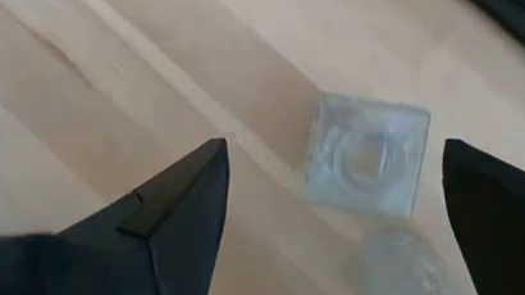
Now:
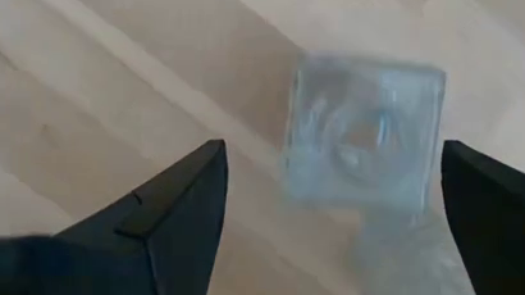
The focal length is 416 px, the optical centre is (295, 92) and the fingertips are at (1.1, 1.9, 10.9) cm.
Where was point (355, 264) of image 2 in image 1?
[355, 272]
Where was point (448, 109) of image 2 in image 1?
[432, 141]
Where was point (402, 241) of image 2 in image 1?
[394, 249]
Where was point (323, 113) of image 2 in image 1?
[336, 139]
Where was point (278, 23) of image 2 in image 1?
[303, 67]
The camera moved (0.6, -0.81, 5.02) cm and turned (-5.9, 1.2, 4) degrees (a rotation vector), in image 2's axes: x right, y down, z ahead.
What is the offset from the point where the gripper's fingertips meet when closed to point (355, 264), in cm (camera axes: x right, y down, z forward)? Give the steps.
Match in image 1: (355, 272)
Lens distortion: small
Corrected for the turn = (355, 272) rotated by (5.9, -1.2, -4) degrees = (355, 219)
Disparity in y = 219 - 264 = -45 px
Pixels from centre = 219 - 92 = 127 px
Depth = (focal length · move down - pixels from centre · move ahead) / disparity = (416 · (-0.81) - 127 · 5.02) / (-45) = (-336.96 - 637.54) / (-45) = -974.5 / (-45) = 21.7 cm
Right of the camera = (x - centre x) · depth / focal length = (355 - 295) · 21.7 / 416 = 3.1 cm
Down from the camera = (y - centre y) · depth / focal length = (264 - 92) · 21.7 / 416 = 9.0 cm
Offset = (right, down, depth) - fingertips = (3.1, 9.0, 21.7) - (1.1, 1.9, 10.9) = (2.0, 7.1, 10.8) cm
If I closed now, would that point be between the fingertips? no
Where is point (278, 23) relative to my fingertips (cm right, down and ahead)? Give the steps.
Match in image 1: (303, 67)
Lens distortion: small
Corrected for the turn = (303, 67) rotated by (5.9, -1.2, -4) degrees = (291, 23)
Disparity in x = 291 - 278 = 13 px
Pixels from centre = 291 - 295 = -4 px
Depth = (focal length · move right - pixels from centre · move ahead) / disparity = (416 · 0.6 - (-4) · 5.02) / 13 = (249.6 - (-20.08)) / 13 = 269.68 / 13 = 20.7 cm
Right of the camera = (x - centre x) · depth / focal length = (278 - 295) · 20.7 / 416 = -0.8 cm
Down from the camera = (y - centre y) · depth / focal length = (23 - 92) · 20.7 / 416 = -3.4 cm
Offset = (right, down, depth) - fingertips = (-0.8, -3.4, 20.7) - (1.1, 1.9, 10.9) = (-1.9, -5.3, 9.8) cm
If I closed now, would that point be between the fingertips? no
